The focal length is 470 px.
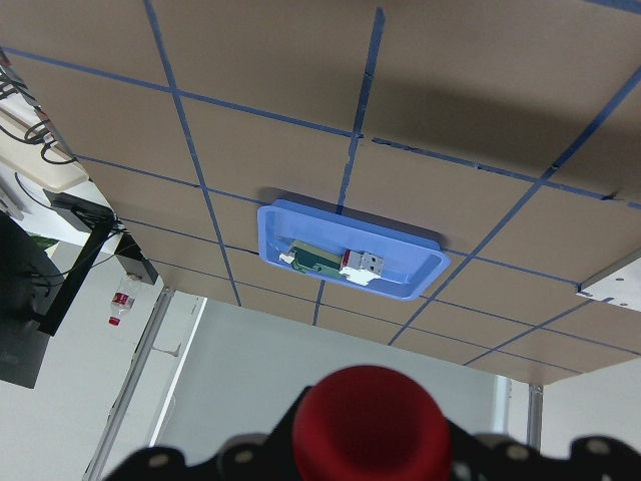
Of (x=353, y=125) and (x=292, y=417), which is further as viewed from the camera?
(x=353, y=125)

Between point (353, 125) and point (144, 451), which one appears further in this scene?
point (353, 125)

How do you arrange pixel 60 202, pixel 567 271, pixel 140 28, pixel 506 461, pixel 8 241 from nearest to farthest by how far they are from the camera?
pixel 506 461 → pixel 140 28 → pixel 567 271 → pixel 8 241 → pixel 60 202

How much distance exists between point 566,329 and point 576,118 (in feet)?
2.103

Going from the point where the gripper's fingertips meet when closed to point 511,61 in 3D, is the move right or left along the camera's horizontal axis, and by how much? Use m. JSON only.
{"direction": "right", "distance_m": 0.166}

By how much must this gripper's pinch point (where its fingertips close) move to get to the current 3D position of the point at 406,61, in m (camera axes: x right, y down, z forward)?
(0.072, -0.237, 0.307)

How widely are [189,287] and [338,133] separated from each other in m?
0.943

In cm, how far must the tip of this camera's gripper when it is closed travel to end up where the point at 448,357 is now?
131.1

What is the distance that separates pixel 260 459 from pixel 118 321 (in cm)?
148.0

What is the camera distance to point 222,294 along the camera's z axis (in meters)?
1.374

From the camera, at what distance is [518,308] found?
0.944 meters

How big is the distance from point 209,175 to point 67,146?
25.6 cm

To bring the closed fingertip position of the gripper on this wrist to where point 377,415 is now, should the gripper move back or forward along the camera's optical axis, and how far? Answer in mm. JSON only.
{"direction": "back", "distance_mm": 47}

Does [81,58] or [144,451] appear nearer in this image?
[144,451]

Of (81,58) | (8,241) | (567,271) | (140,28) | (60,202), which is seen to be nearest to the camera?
(140,28)

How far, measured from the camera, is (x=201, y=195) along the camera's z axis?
0.839 metres

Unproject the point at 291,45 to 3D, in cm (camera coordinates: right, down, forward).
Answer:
(-3.2, -20.2, 48.4)

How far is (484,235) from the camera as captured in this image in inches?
28.73

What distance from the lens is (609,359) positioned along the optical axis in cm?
108.2

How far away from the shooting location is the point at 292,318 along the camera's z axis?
4.670ft

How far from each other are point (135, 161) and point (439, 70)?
53.6cm

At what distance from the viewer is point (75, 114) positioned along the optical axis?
69.8 centimetres

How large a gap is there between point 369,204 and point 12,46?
526 mm

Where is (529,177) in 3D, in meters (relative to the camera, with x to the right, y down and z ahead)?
(0.257, -0.078, 0.579)

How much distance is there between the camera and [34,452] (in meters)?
2.237

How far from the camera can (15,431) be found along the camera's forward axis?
2.250 m

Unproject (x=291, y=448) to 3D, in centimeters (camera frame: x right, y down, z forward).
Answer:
(-0.7, 5.0, 11.1)
